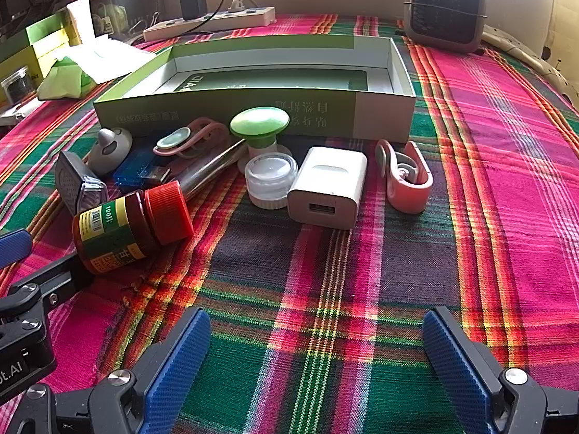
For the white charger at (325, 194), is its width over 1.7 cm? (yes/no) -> Yes
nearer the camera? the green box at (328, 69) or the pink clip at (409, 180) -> The pink clip
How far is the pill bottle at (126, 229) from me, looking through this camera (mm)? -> ~123 mm
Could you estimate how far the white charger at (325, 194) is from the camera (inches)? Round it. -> ~6 in
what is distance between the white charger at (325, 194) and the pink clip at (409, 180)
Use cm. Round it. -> ~5 cm
